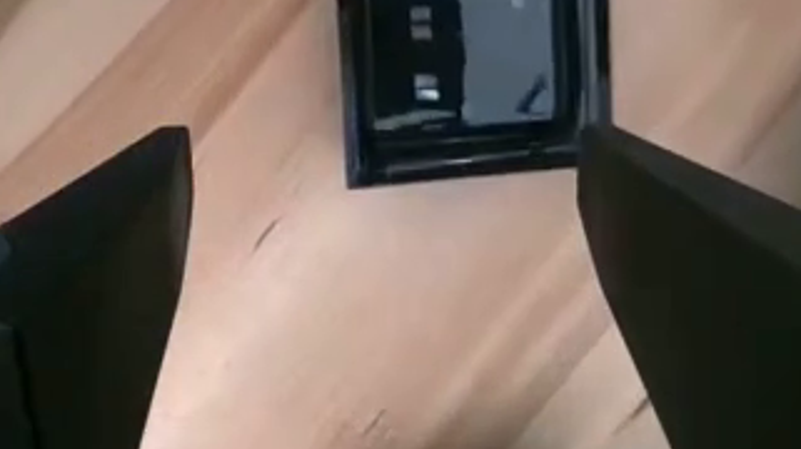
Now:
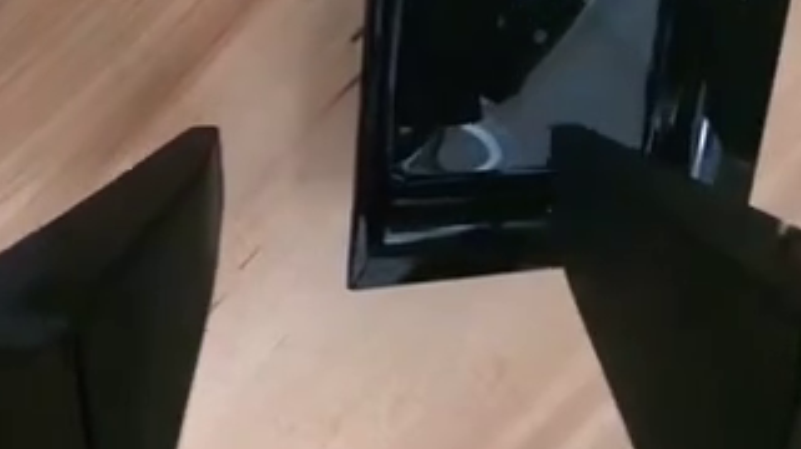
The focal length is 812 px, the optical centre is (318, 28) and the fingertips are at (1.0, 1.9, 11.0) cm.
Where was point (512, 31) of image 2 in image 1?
[445, 38]
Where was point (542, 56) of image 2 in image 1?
[471, 54]
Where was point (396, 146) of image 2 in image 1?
[376, 112]
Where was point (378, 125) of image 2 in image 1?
[359, 100]
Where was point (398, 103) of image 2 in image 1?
[371, 81]
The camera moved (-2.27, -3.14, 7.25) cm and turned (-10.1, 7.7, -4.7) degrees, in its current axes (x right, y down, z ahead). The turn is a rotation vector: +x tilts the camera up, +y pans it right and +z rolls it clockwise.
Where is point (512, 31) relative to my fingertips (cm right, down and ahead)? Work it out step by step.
In image 1: (445, 38)
Lens distortion: small
Without the rotation = (445, 38) rotated by (10.1, -7.7, 4.7) degrees = (340, -100)
Shift in x = 340 - 512 = -172 px
Pixels from centre = 340 - 318 = 22 px
Depth = (focal length · move right - pixels from centre · move ahead) / shift = (812 · (-2.27) - 22 · 7.25) / (-172) = (-1843.24 - 159.5) / (-172) = -2002.74 / (-172) = 11.6 cm
Right of the camera = (x - centre x) · depth / focal length = (512 - 318) · 11.6 / 812 = 2.8 cm
Down from the camera = (y - centre y) · depth / focal length = (31 - 28) · 11.6 / 812 = 0.0 cm
From the fingertips = (right, down, depth) - fingertips = (2.8, 0.0, 11.6) - (1.0, 1.9, 11.0) = (1.8, -1.9, 0.6) cm
Between the fingers? maybe
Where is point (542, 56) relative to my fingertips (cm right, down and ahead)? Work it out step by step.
In image 1: (471, 54)
Lens distortion: small
Without the rotation = (471, 54) rotated by (10.1, -7.7, 4.7) degrees = (364, -81)
Shift in x = 364 - 542 = -178 px
Pixels from centre = 364 - 318 = 46 px
Depth = (focal length · move right - pixels from centre · move ahead) / shift = (812 · (-2.27) - 46 · 7.25) / (-178) = (-1843.24 - 333.5) / (-178) = -2176.74 / (-178) = 12.2 cm
Right of the camera = (x - centre x) · depth / focal length = (542 - 318) · 12.2 / 812 = 3.4 cm
Down from the camera = (y - centre y) · depth / focal length = (56 - 28) · 12.2 / 812 = 0.4 cm
From the fingertips = (right, down, depth) - fingertips = (3.4, 0.4, 12.2) - (1.0, 1.9, 11.0) = (2.4, -1.5, 1.2) cm
Between the fingers? no
